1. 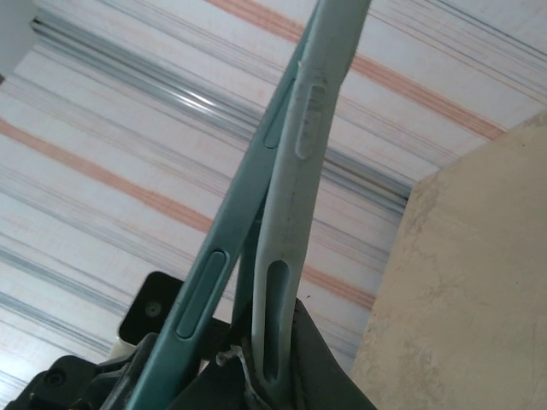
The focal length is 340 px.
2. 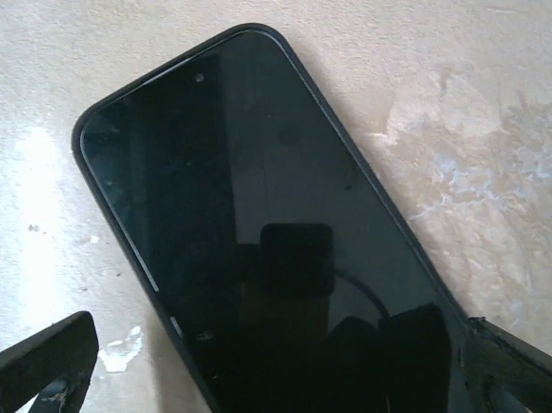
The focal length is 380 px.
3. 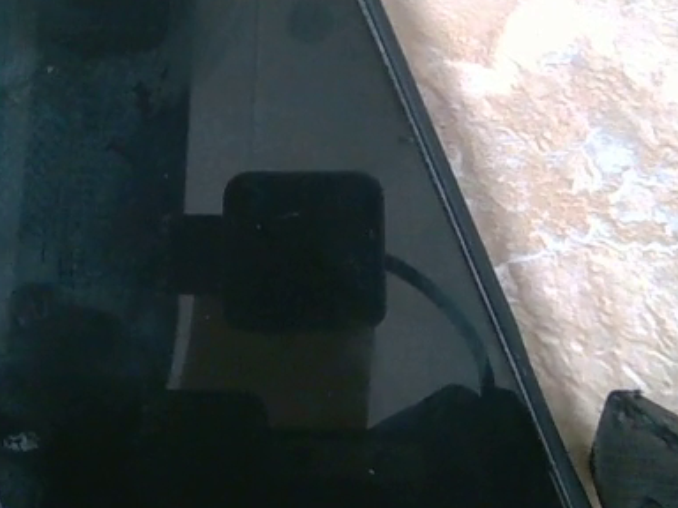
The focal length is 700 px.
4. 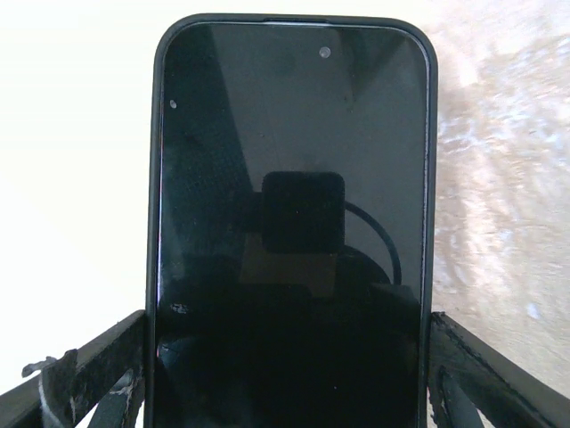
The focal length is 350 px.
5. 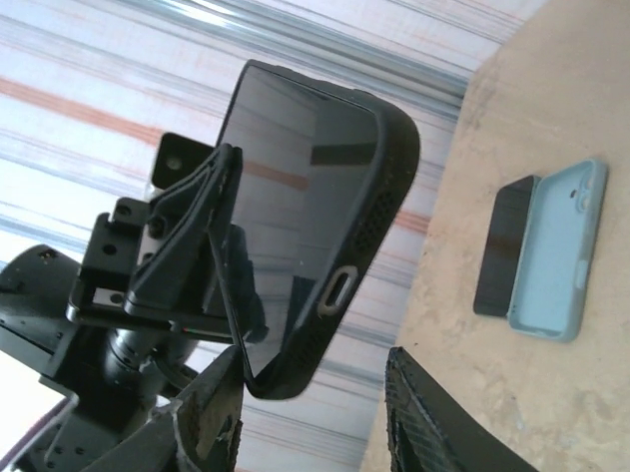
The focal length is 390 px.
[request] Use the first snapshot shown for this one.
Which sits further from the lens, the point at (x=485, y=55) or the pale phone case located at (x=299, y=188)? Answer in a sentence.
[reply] Measured from the camera, the farther of the pale phone case located at (x=299, y=188) and the point at (x=485, y=55) is the point at (x=485, y=55).
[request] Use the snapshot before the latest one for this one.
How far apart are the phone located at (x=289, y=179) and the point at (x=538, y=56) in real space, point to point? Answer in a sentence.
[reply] The distance of the phone located at (x=289, y=179) from the point at (x=538, y=56) is about 4.4 inches.
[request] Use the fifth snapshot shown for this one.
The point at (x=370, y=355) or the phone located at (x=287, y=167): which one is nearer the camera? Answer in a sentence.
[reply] Looking at the point at (x=370, y=355) and the phone located at (x=287, y=167), what sits nearer the lens is the phone located at (x=287, y=167).
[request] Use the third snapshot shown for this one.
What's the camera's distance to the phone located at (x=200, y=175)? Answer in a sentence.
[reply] Seen from the camera, the phone located at (x=200, y=175) lies at a depth of 3.7 inches.
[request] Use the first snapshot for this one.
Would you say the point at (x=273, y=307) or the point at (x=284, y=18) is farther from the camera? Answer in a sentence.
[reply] Comparing how far the point at (x=273, y=307) and the point at (x=284, y=18) are from the camera, the farther is the point at (x=284, y=18).
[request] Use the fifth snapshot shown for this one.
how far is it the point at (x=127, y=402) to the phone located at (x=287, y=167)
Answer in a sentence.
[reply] The segment joining the point at (x=127, y=402) and the phone located at (x=287, y=167) has a length of 9.1 inches.
